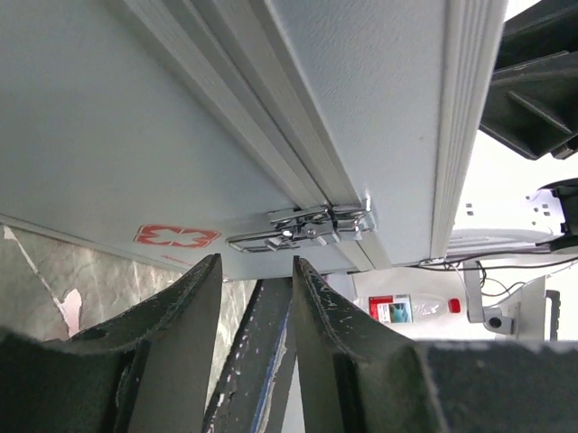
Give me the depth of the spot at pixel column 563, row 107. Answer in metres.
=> 0.219
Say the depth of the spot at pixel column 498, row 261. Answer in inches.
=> 32.6
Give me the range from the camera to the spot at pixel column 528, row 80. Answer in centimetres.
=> 20.0
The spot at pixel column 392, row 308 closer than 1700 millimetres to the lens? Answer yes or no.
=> Yes
